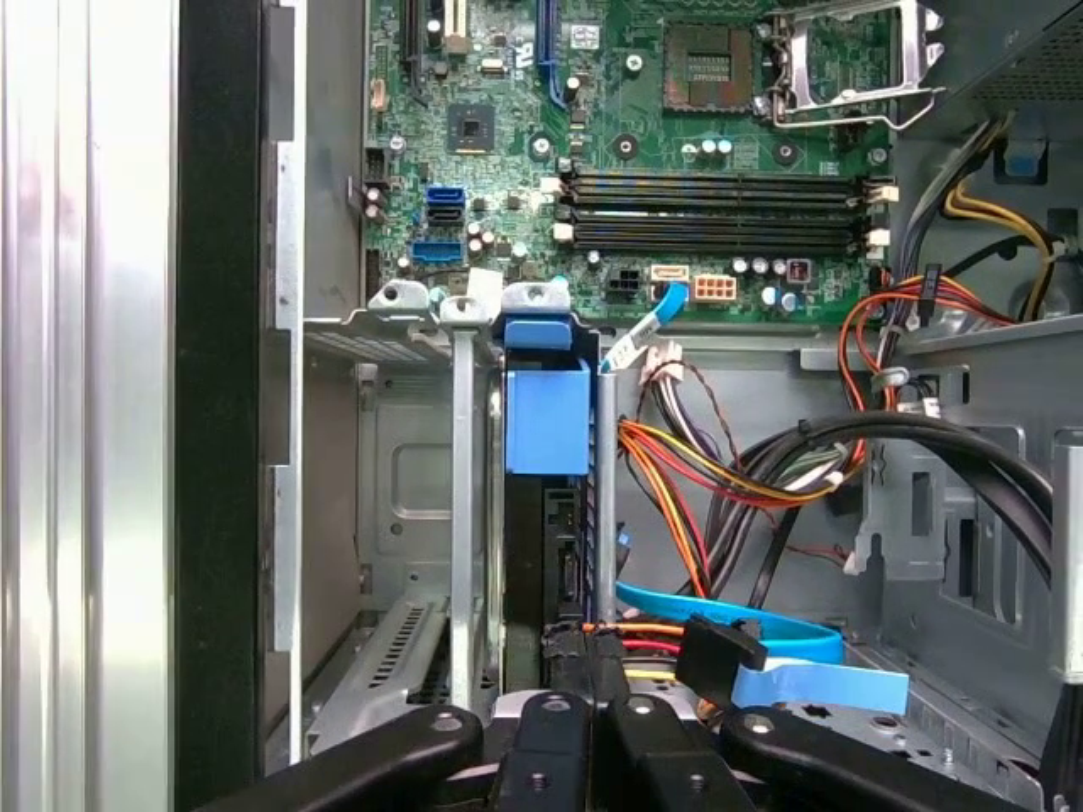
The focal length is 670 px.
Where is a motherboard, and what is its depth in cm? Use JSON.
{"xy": [584, 142], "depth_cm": 30.8}
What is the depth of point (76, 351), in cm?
32.0
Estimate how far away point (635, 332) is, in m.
0.259
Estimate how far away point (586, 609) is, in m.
0.177
